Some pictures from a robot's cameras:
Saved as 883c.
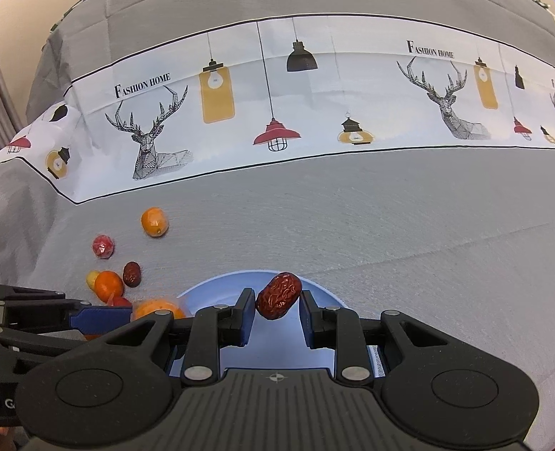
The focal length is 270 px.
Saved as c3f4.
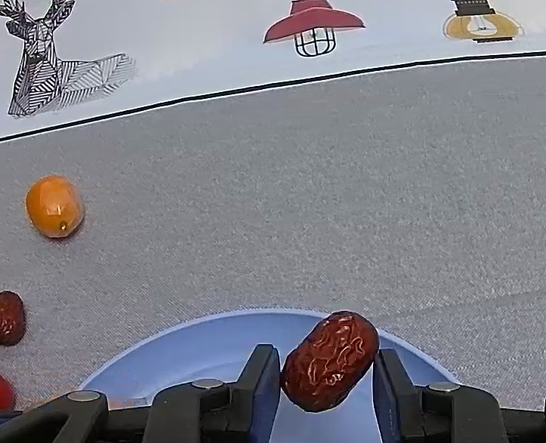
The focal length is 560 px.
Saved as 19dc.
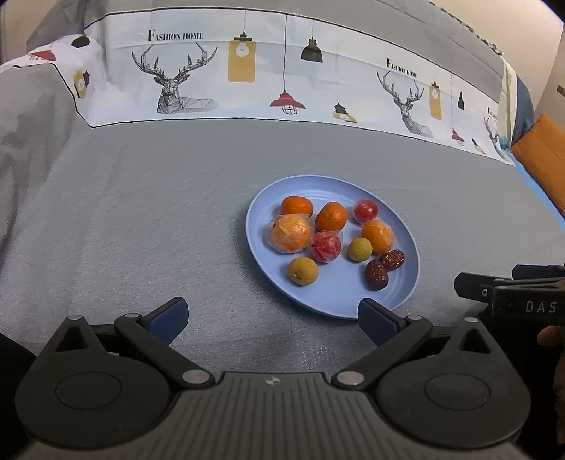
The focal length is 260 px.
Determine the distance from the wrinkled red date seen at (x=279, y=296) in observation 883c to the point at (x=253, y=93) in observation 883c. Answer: 16.5 in
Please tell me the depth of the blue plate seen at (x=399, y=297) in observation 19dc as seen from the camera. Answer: 9.4 in
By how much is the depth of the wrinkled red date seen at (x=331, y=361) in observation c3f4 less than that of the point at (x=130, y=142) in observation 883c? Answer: 13.0 in
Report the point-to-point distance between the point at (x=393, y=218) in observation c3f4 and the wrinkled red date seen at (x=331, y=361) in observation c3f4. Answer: 6.7 in
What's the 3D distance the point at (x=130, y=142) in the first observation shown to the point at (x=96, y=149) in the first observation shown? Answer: 3.9 in
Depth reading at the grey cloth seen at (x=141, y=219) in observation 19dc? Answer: 10.5 in
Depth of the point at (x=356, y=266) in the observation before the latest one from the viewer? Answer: 11.1 in
